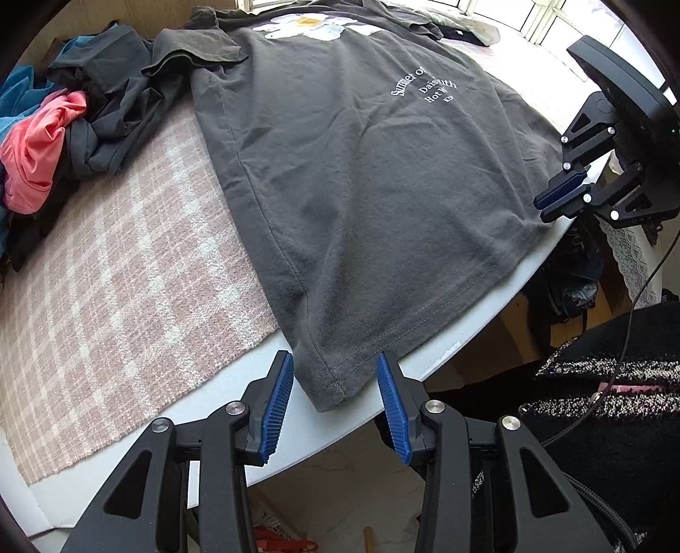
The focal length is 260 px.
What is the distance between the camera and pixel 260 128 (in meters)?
0.17

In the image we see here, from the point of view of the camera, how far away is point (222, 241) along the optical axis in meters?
0.15

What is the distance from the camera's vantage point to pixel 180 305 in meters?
0.14

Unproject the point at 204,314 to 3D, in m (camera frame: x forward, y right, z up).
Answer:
(0.138, -0.077, -0.015)

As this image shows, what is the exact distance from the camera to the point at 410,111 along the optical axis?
0.19 metres

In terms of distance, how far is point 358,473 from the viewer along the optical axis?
0.78m

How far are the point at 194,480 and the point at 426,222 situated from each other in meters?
0.23

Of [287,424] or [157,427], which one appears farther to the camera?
[287,424]

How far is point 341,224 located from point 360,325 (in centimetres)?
5.7

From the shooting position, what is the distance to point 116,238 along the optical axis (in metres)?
0.14

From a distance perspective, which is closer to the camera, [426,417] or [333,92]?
[426,417]

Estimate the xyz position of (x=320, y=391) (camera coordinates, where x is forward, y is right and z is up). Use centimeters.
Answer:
(12.5, -0.8, -5.3)

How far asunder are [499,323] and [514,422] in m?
0.68

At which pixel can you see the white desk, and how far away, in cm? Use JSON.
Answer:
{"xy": [306, 430], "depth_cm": 12.9}

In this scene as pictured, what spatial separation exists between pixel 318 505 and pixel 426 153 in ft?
3.56

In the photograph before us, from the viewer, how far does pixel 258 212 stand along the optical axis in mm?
149

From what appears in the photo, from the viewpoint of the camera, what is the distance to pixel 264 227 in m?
0.15
